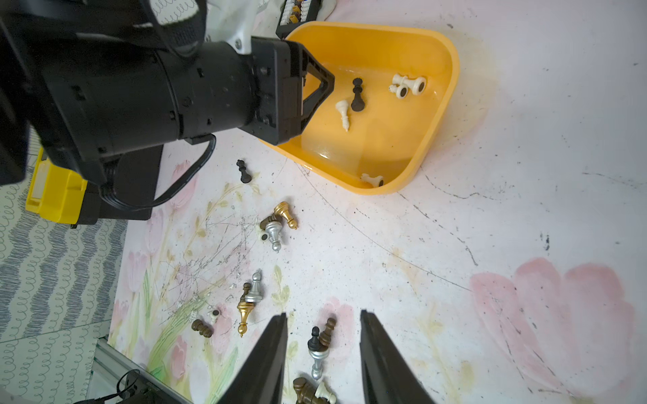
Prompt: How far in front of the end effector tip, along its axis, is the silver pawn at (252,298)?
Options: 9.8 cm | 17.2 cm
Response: 17.2 cm

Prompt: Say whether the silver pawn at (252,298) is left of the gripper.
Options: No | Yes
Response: Yes

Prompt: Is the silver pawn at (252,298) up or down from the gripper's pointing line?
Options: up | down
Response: down

